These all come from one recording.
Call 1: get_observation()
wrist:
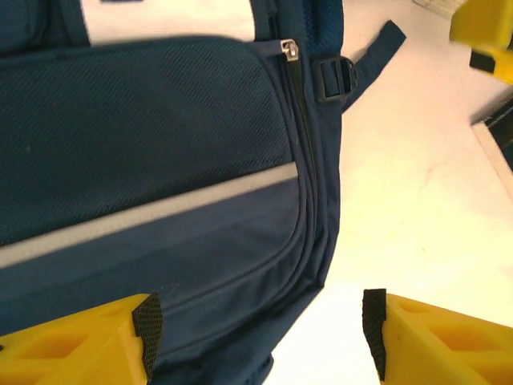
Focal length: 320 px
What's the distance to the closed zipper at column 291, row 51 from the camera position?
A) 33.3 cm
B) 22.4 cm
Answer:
B
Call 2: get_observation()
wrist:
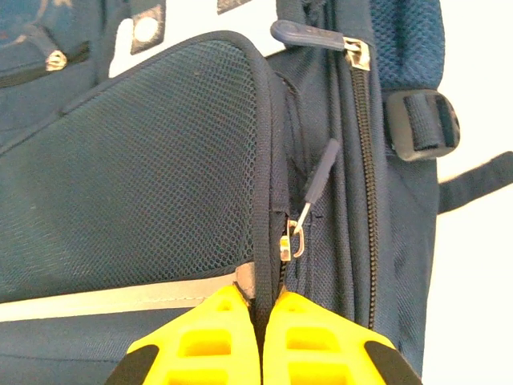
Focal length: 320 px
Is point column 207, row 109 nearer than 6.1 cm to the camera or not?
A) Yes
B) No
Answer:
B
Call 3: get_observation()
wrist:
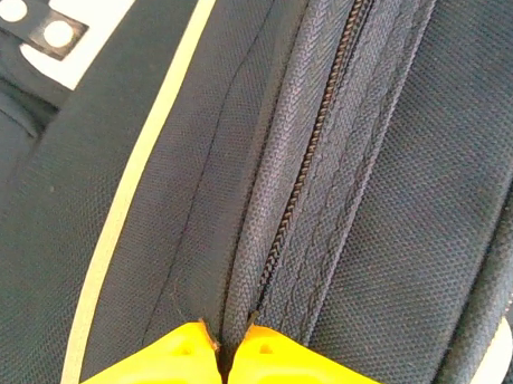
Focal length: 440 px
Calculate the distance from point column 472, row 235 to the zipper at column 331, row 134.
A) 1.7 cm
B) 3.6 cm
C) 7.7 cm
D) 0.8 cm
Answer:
B
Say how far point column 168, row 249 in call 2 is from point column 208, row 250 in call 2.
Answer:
1.9 cm
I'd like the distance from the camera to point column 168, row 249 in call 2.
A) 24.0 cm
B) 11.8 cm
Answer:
B
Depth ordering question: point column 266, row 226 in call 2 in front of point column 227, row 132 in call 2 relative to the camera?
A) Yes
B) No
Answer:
A
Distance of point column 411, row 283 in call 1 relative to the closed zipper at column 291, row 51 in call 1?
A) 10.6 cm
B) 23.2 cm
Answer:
B
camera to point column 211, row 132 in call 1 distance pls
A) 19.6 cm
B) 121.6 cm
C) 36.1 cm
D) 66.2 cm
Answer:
A
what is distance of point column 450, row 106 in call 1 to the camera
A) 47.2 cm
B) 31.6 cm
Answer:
B
